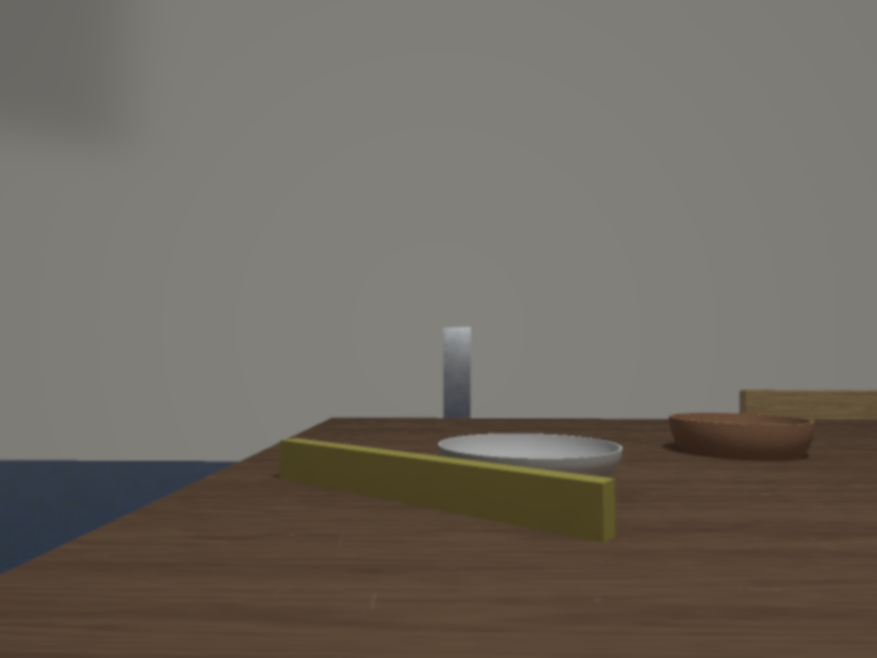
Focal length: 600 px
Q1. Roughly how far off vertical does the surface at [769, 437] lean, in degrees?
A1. 11

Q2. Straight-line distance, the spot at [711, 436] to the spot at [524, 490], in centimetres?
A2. 25.3

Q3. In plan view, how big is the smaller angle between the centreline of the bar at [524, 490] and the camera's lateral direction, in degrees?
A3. 39

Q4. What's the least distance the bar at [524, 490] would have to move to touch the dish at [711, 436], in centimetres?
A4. 24.0

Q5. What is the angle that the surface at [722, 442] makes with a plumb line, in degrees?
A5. 17

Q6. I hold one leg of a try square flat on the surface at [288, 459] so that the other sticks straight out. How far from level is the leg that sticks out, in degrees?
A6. 0

